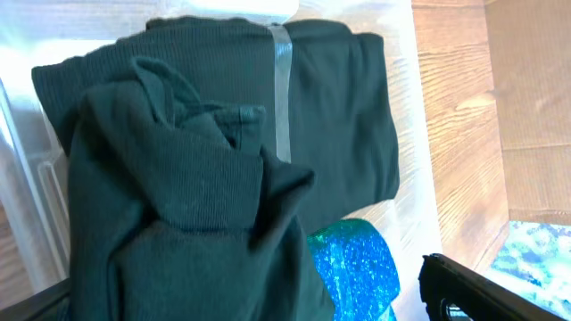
Q1. From this vantage point, how far off is the spot at pixel (460, 302)?
A) 36 mm B) 76 mm
A1. B)

Q2. From this vantage point, how far off is the spot at pixel (299, 111)?
A) 74 mm B) 119 mm C) 313 mm D) 193 mm
A2. D)

Q3. From this vantage point, how far off is the spot at pixel (338, 233)?
A) 118 mm B) 257 mm
A3. B)

